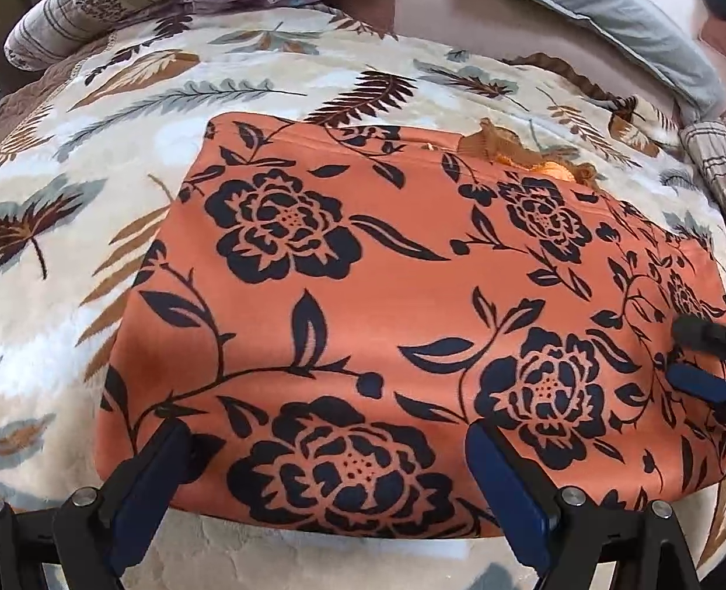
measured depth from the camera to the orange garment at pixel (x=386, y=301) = 15.1 cm.
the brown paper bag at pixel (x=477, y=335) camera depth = Brown paper bag not visible.
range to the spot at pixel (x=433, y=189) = 20.2 cm.
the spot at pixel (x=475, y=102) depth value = 34.6 cm.
